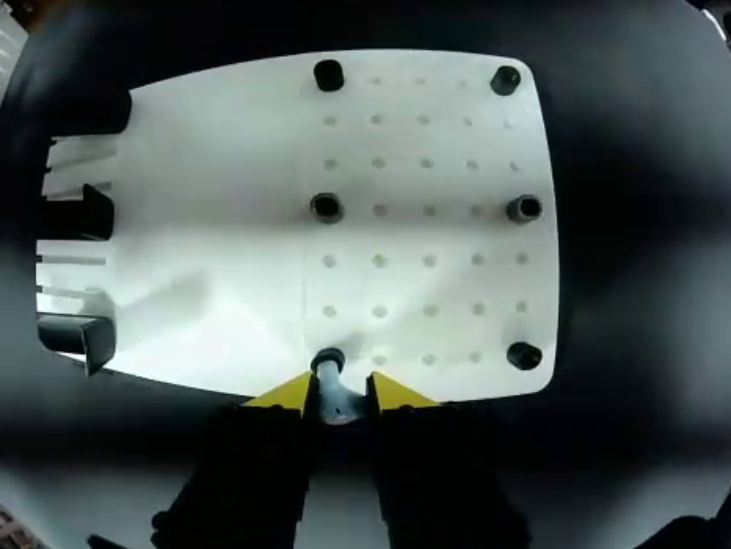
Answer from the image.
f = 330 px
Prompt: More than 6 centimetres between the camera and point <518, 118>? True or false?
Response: True.

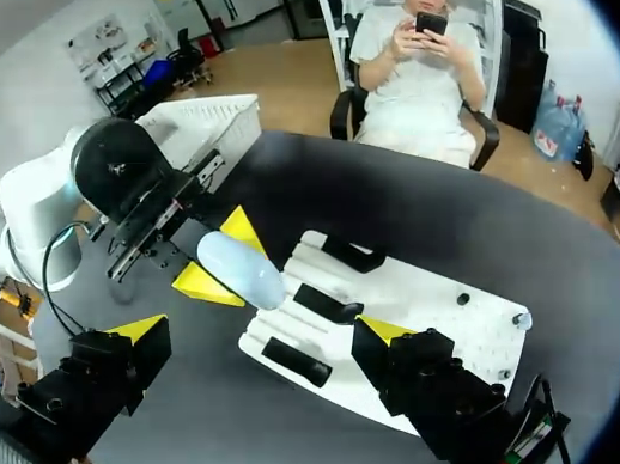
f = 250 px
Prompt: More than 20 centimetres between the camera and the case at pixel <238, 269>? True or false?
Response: False.

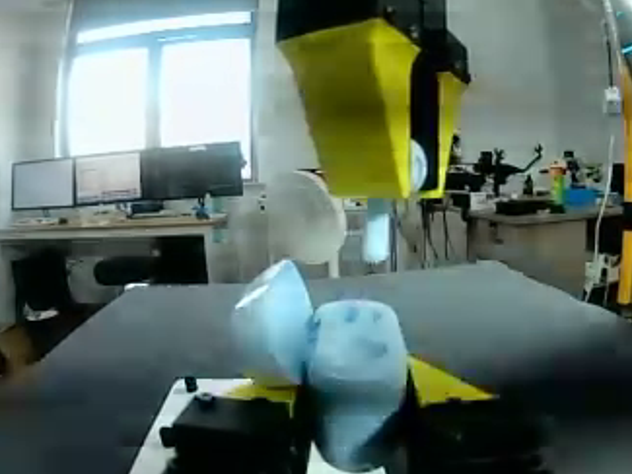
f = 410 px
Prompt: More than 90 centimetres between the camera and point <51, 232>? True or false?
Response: True.

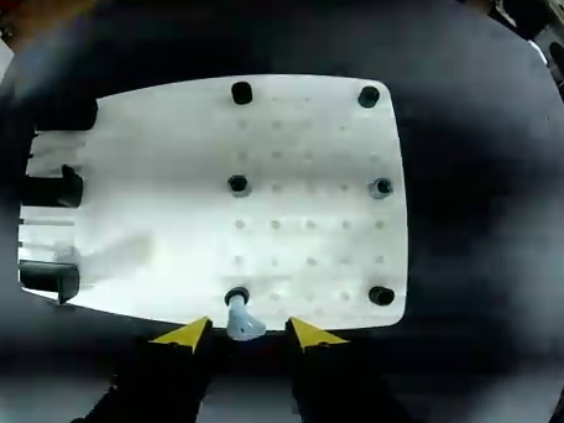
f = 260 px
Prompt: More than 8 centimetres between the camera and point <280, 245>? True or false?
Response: True.

